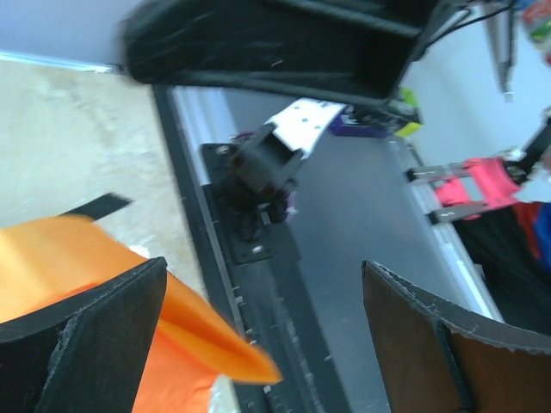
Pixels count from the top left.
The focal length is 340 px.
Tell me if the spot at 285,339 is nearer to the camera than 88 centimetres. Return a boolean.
true
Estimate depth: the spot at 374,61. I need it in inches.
roughly 4.2 inches
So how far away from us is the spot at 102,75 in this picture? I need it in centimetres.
roughly 49.9 centimetres
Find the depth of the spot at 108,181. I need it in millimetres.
roughly 431 millimetres
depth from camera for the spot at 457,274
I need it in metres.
roughly 0.712 metres
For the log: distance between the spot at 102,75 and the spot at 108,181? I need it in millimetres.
roughly 184 millimetres
